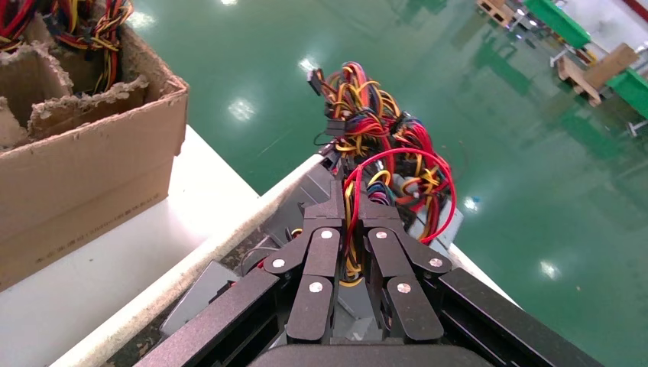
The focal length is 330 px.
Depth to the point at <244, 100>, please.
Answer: 1.89 meters
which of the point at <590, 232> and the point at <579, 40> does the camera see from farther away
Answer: the point at <579, 40>
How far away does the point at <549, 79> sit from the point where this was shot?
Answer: 5.02 meters
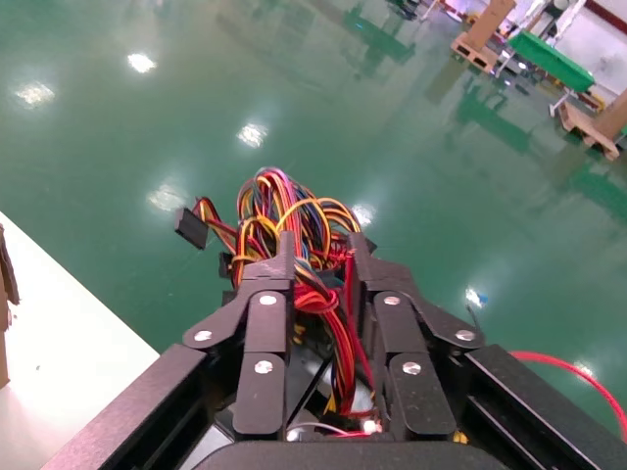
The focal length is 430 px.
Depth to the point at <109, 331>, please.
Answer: 0.59 meters
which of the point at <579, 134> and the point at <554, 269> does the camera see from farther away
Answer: the point at <579, 134>
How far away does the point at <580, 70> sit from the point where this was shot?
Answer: 5.26 meters
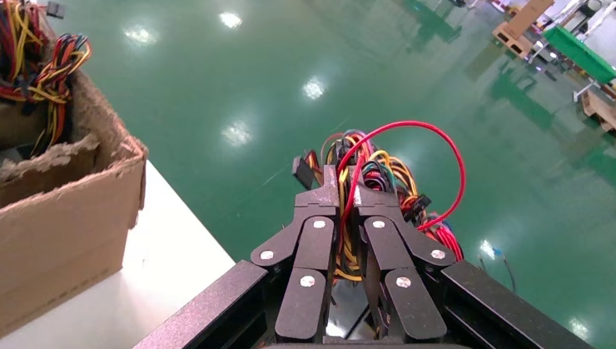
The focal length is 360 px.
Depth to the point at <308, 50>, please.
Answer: 2.73 meters
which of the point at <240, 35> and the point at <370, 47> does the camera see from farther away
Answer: the point at <370, 47>
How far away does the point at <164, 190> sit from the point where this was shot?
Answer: 0.69 meters
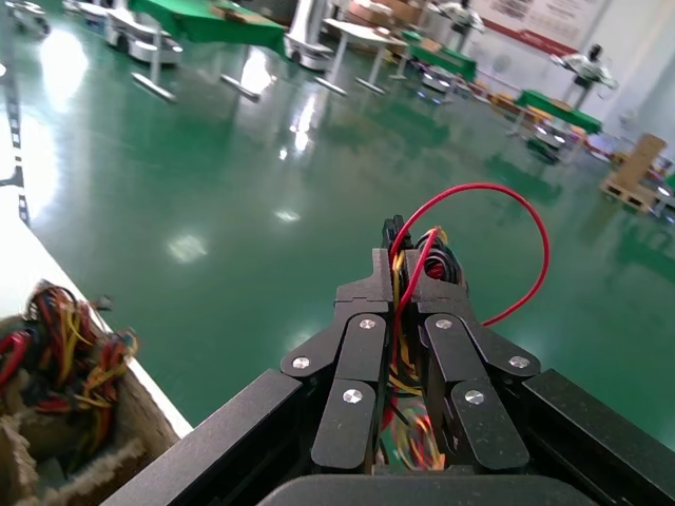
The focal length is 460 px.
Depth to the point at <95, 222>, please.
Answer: 2.33 meters
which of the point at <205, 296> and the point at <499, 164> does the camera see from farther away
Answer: the point at <499, 164>
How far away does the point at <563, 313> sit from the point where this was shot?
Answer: 2.90 meters
